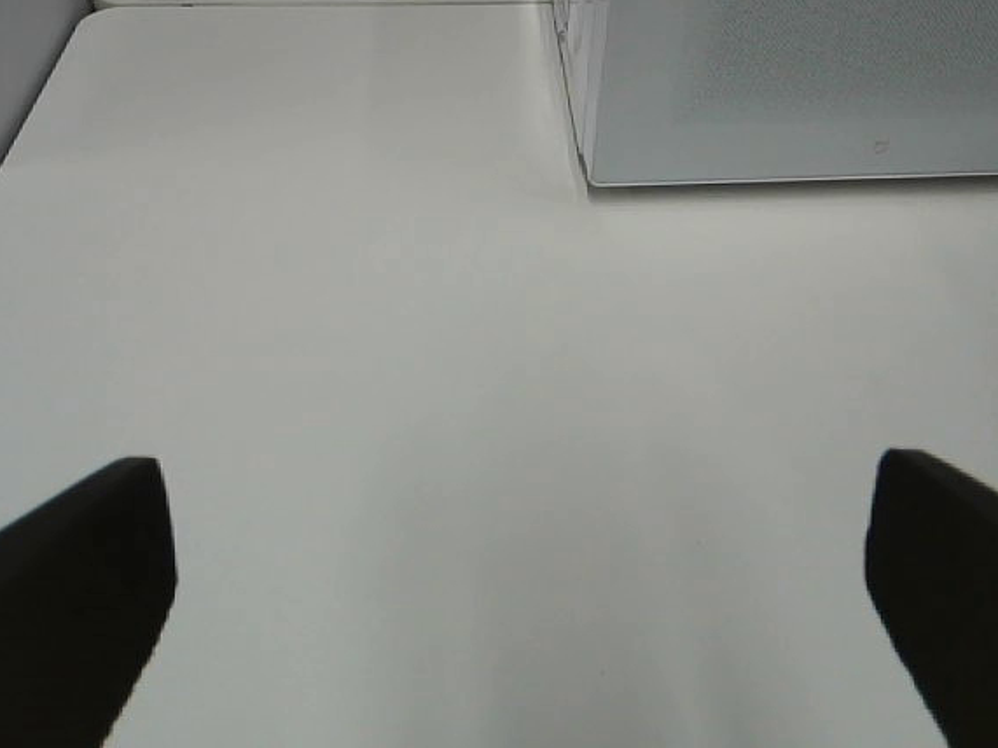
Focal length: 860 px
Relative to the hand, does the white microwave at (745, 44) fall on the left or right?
Right
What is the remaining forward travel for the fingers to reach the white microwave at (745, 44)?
Roughly 0.343 m
